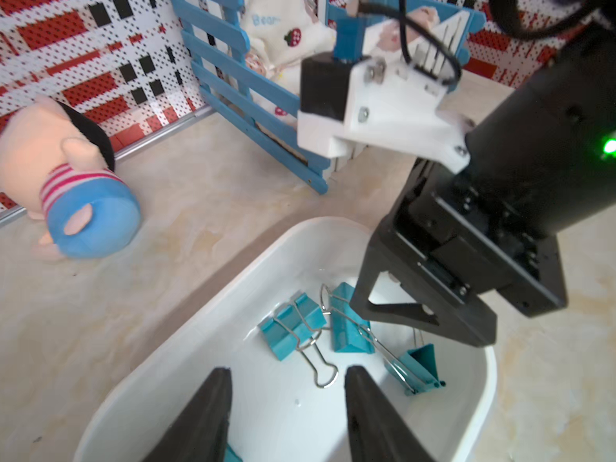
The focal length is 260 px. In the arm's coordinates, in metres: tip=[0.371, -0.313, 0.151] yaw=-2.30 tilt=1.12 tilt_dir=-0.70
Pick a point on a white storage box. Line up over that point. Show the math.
White storage box: at (287, 429)
Going straight down, the gripper lands at: (296, 417)
Gap right in the image ≈ -0.007 m
Gap up in the image ≈ -0.007 m
Image right, in the arm's axes = (cos(yaw), sin(yaw)) = (cos(-2.30), sin(-2.30)) = (-0.666, -0.746)
Image up, in the arm's axes = (-sin(yaw), cos(yaw)) = (0.746, -0.666)
Move = gap right × image right + gap up × image up = -0.007 × (-0.666, -0.746) + (-0.007) × (0.746, -0.666) = (-0.001, 0.010) m
Goal = tip + move = (0.371, -0.313) + (-0.001, 0.010) = (0.370, -0.303) m
Length of the move = √((-0.001)² + 0.010²) = 0.010 m
Lined up to begin with (within 0.02 m)? 0.010 < 0.02, so yes
